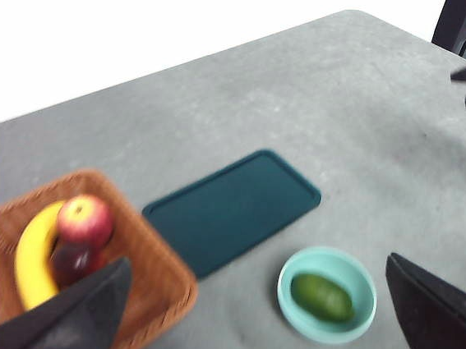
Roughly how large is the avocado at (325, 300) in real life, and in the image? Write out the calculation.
Actual span ~ 8.4 cm
Edge pixels: (294, 278), (351, 318)
Span in the image = sqrt((351 - 294)**2 + (318 - 278)**2) = 70 px
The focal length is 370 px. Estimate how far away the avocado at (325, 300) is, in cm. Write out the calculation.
Depth = focal length * actual span / span in the image = 370 * 8.4 / 70 = 44.4 cm
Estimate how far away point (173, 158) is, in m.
0.683
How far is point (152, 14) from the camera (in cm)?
78.5
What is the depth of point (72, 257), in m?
0.457
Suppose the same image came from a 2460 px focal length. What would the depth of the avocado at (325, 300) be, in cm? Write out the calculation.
Depth = focal length * actual span / span in the image = 2460 * 8.4 / 70 = 295.2 cm
